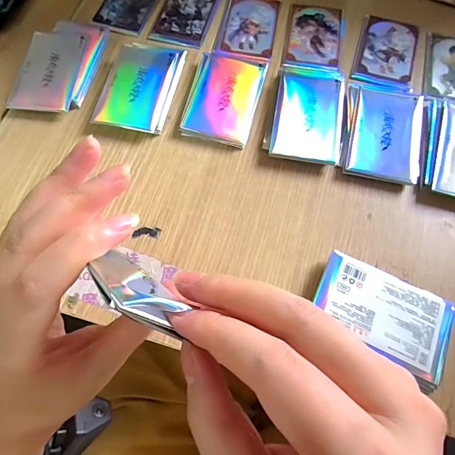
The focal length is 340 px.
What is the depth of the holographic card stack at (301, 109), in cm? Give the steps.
Edge pixels: (316, 69), (302, 161)
Real size ~ 8.6 cm
Size in pixels = sqrt((316 - 302)**2 + (161 - 69)**2) = 93 px
Distance = focal length * real size / size in pixels = 340 * 8.6 / 93 = 31.4 cm
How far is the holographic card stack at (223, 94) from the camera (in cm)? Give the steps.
Edge pixels: (234, 57), (212, 139)
Real size ~ 8.1 cm
Size in pixels = sqrt((234 - 212)**2 + (139 - 57)**2) = 85 px
Distance = focal length * real size / size in pixels = 340 * 8.1 / 85 = 32.4 cm
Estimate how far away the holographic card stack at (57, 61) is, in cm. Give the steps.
Edge pixels: (76, 23), (42, 111)
Real size ~ 9.4 cm
Size in pixels = sqrt((76 - 42)**2 + (111 - 23)**2) = 94 px
Distance = focal length * real size / size in pixels = 340 * 9.4 / 94 = 34.0 cm
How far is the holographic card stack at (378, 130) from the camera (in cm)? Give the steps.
Edge pixels: (397, 93), (379, 180)
Real size ~ 8.1 cm
Size in pixels = sqrt((397 - 379)**2 + (180 - 93)**2) = 89 px
Distance = focal length * real size / size in pixels = 340 * 8.1 / 89 = 30.9 cm
